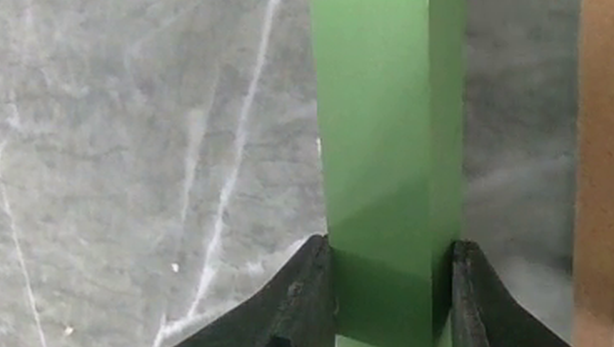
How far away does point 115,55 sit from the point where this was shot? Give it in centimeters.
19.5 cm
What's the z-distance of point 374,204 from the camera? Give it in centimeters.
12.8 cm
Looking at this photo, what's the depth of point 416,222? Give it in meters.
0.125 m
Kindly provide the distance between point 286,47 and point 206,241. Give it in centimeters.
6.3 cm
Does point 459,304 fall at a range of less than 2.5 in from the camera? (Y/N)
N
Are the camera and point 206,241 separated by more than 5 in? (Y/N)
Y
